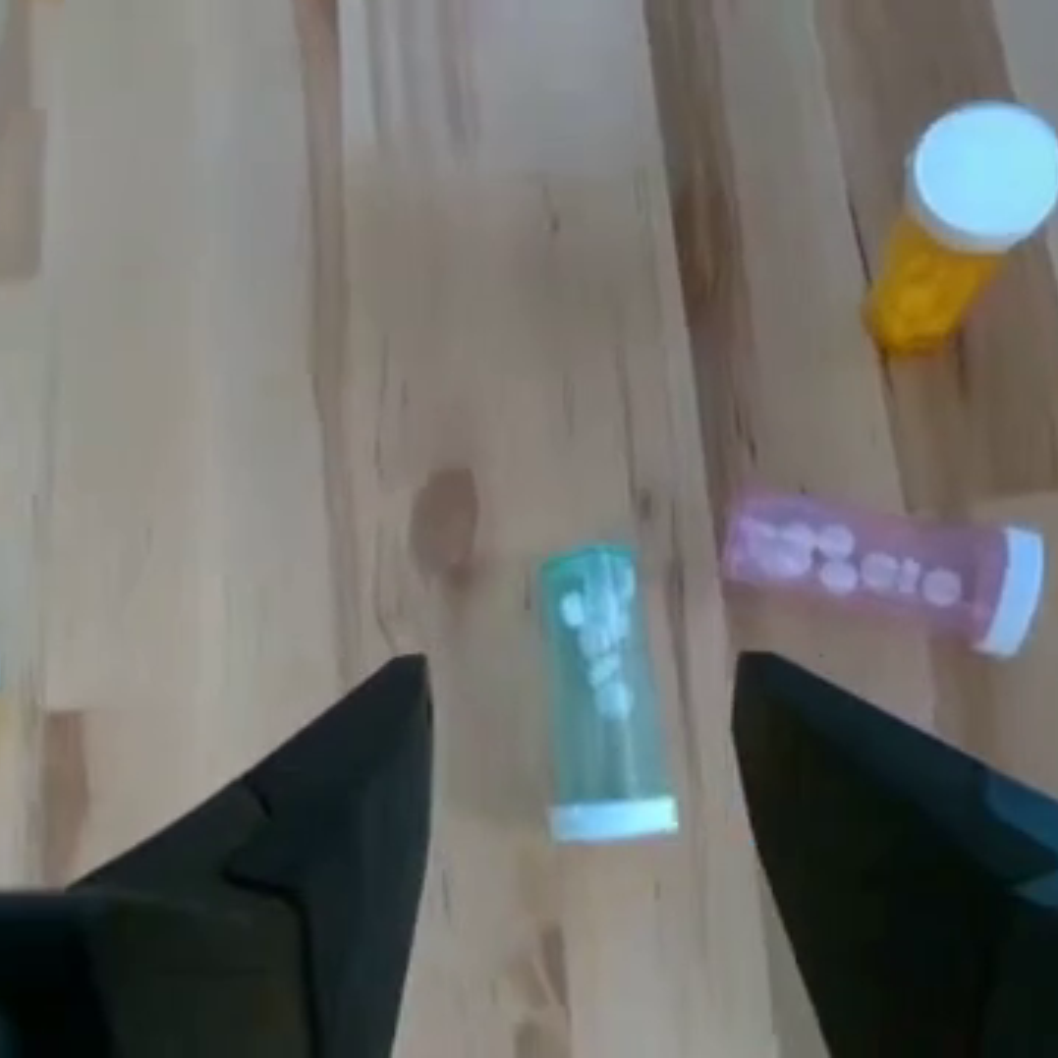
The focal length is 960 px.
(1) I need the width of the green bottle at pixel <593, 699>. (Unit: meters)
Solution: 0.025 m
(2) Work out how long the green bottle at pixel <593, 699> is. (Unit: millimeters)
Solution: 65 mm
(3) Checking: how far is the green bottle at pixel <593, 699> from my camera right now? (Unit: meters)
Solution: 0.218 m
